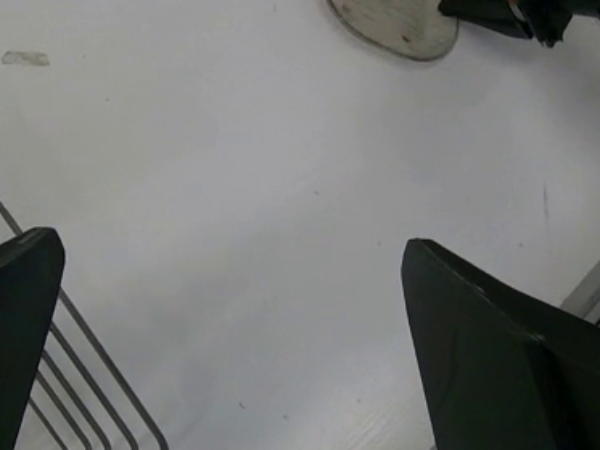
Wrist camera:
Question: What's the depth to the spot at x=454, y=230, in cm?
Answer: 52.9

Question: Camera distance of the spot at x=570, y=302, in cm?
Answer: 56.4

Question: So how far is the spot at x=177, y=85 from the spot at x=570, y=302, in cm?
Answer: 37.9

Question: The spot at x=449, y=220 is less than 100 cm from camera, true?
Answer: Yes

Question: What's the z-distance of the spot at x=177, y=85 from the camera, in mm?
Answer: 455

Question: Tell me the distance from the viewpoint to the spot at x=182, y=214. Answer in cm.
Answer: 43.2

